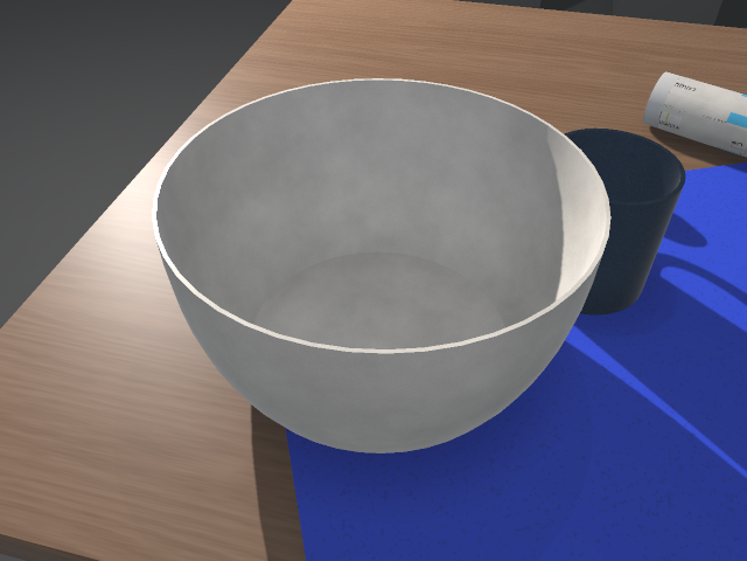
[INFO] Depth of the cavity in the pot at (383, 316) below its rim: 5 inches
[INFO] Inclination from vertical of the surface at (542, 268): 18 degrees
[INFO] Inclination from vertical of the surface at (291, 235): 24 degrees
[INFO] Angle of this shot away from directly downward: 47 degrees
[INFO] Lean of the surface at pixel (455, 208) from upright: 18 degrees
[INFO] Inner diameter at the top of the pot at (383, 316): 10 inches
